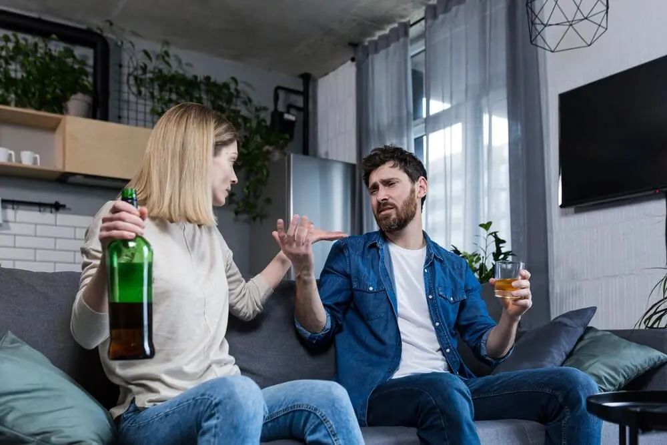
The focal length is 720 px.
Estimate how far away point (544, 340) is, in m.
2.258
